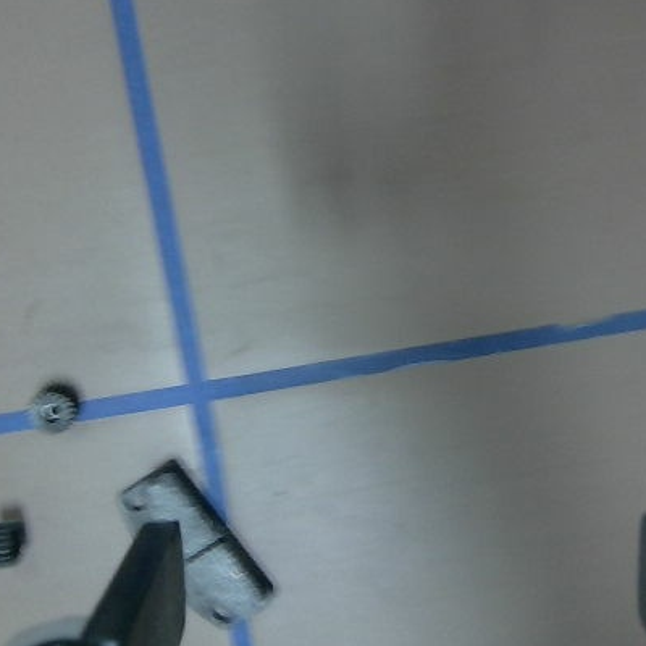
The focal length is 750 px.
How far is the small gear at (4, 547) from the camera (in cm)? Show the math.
Physical size ≈ 2.1 cm
Edge pixels: (4, 522), (4, 566)
Size in pixels = 566 - 522 = 44 px
Distance = focal length × physical size / size in pixels = 750 × 2.1 / 44 = 35.8 cm
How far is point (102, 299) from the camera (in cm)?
34.9
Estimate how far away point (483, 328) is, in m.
0.359
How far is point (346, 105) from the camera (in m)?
0.337
